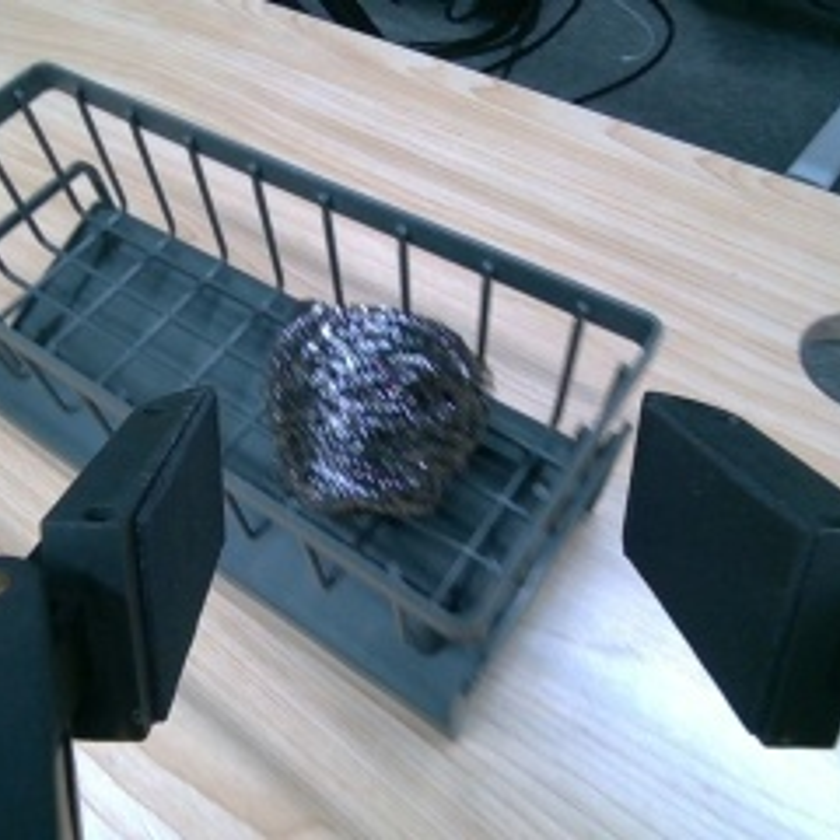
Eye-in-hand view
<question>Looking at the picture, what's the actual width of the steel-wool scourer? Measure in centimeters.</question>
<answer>5.6 cm</answer>
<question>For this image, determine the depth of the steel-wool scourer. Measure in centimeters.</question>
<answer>18.1 cm</answer>
